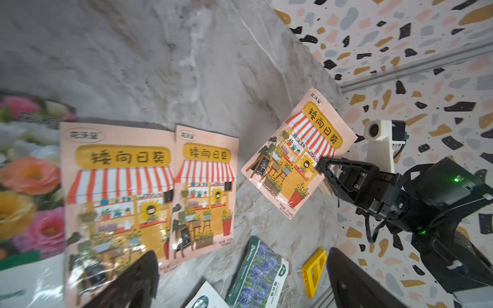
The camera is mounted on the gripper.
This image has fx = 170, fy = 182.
**Question:** How far are the fingers' ends from the packet @ (x=314, y=135)?
1) 218 millimetres
2) 101 millimetres
**Answer:** 1

